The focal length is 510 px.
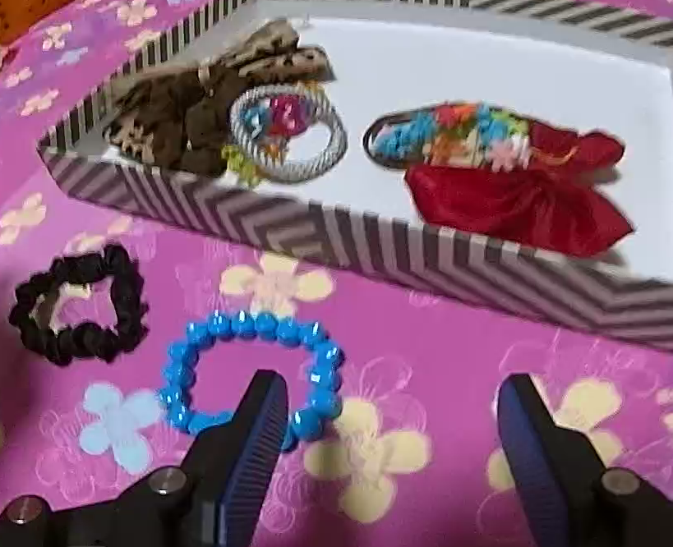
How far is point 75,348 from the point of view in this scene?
0.19 meters

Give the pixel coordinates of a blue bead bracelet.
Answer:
[250, 368]

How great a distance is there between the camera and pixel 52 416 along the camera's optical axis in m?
0.17

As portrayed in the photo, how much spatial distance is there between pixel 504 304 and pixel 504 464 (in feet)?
0.18

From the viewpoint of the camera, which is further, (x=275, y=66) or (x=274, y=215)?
(x=275, y=66)

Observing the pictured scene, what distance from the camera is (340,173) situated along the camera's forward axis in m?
0.23

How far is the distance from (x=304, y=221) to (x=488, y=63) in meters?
0.18

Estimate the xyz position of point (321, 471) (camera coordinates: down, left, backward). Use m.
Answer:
(0.062, 0.006, -0.149)

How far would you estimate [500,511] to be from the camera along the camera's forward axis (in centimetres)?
13.1

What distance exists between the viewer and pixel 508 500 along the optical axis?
0.13m

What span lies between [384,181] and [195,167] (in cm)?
9.3

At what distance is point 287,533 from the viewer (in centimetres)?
13.7

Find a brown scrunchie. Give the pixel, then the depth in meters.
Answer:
(189,96), 0.263 meters

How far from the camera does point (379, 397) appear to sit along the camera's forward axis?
0.531 ft

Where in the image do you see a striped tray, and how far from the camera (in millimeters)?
[326, 230], 177 millimeters

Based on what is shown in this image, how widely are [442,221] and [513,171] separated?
40mm

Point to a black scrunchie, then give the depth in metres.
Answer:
(79,303), 0.210 metres

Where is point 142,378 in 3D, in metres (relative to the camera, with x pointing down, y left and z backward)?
(0.040, 0.075, -0.180)

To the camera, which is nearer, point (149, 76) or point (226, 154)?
point (226, 154)

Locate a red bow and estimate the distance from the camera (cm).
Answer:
(517, 194), 17.5 cm

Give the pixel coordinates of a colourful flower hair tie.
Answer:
(452, 133)

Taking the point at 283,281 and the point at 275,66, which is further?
the point at 275,66

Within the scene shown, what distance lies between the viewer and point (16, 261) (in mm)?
239
